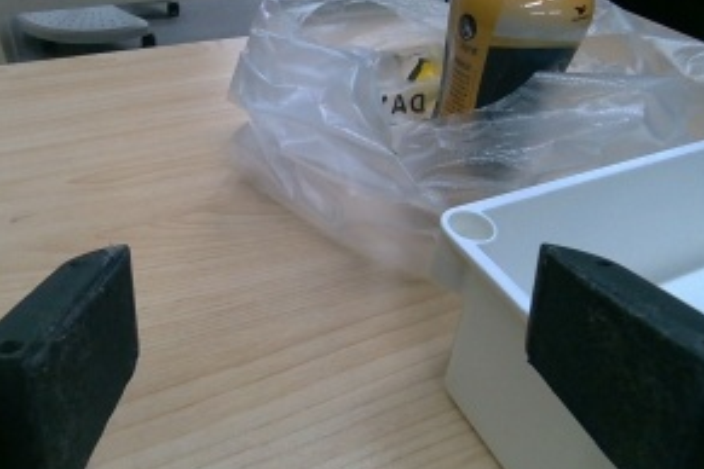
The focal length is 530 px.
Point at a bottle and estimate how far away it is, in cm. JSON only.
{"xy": [521, 8], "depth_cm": 21.0}
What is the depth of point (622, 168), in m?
0.21
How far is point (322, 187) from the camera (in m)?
0.24
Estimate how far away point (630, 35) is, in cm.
33.7
